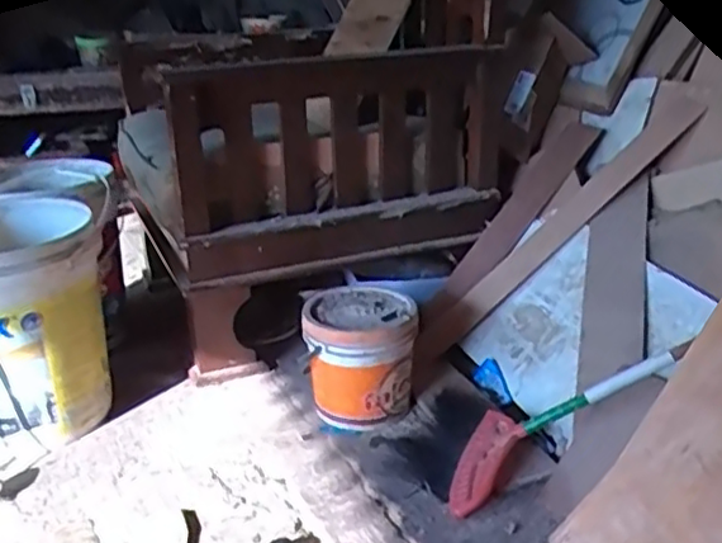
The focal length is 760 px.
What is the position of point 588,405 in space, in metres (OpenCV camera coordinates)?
(0.343, 0.202, 1.151)

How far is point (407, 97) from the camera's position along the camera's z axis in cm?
155.2

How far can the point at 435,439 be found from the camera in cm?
127.7

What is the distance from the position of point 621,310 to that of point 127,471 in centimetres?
86.6

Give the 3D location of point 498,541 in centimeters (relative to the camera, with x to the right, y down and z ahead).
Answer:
(19.2, 37.7, 106.7)

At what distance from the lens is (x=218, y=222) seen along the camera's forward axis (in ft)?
4.924

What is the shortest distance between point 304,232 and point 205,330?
0.274 meters

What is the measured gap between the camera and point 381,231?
152.8 cm

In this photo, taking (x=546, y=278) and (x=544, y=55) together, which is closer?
(x=546, y=278)

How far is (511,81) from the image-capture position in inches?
63.05

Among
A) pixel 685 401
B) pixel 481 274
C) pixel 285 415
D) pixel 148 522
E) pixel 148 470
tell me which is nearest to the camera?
pixel 685 401

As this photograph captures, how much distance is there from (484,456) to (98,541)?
589 millimetres

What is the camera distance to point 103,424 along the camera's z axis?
1380 millimetres

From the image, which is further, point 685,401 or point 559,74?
point 559,74

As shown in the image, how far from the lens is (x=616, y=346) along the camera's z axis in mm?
1244

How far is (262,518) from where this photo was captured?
114.4 centimetres

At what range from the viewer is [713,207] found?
134.6 centimetres

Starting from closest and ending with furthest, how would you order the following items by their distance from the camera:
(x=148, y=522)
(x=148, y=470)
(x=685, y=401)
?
(x=685, y=401)
(x=148, y=522)
(x=148, y=470)

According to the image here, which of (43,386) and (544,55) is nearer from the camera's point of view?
(43,386)

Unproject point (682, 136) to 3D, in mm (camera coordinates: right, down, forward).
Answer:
(614, -258, 1456)

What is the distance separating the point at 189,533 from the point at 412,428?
0.413 meters

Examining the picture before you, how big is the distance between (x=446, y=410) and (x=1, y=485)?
0.742 m

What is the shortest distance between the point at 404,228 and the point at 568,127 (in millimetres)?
458
